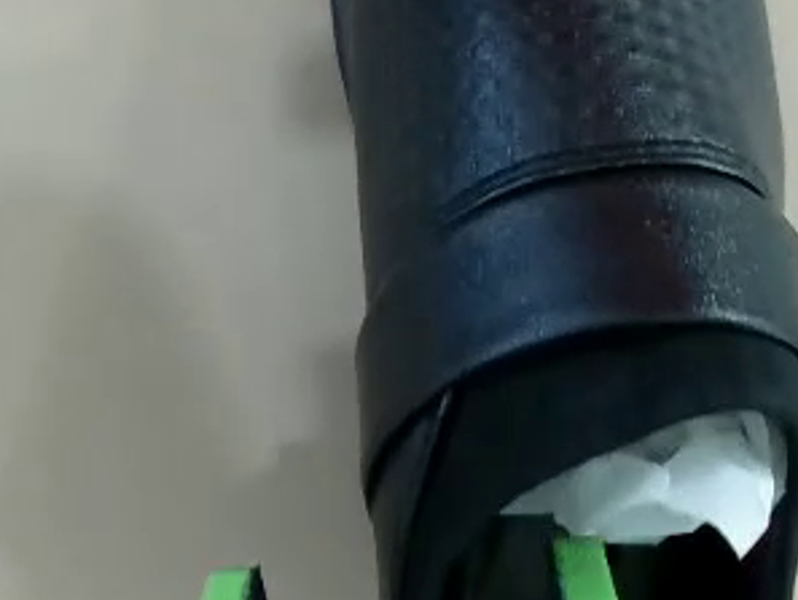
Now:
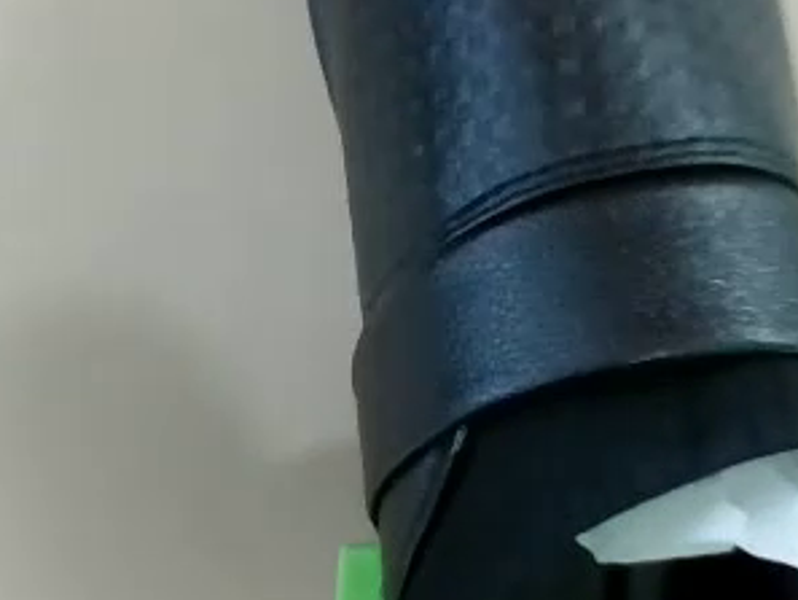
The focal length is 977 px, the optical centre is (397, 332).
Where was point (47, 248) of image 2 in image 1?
out of view
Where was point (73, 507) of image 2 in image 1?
out of view
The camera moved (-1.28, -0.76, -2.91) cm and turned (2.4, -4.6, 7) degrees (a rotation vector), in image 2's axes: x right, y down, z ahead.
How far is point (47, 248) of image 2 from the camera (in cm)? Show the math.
Same point in image 1: out of view, so can't triangulate
Depth by eye ~ 23.1 cm
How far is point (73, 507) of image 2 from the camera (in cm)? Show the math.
Same point in image 1: out of view, so can't triangulate
Depth by eye ~ 24.3 cm
